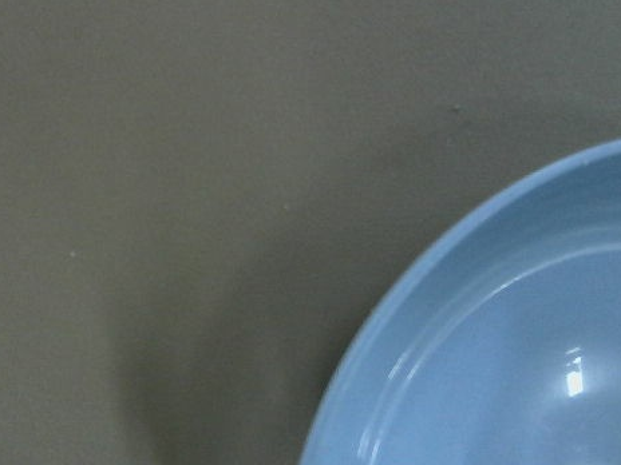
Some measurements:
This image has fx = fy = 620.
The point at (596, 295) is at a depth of 6.6 inches.
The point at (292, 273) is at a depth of 6.2 inches.
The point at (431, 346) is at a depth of 6.1 inches.
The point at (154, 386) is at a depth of 5.9 inches.
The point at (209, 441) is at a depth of 6.1 inches.
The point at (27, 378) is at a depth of 5.6 inches.
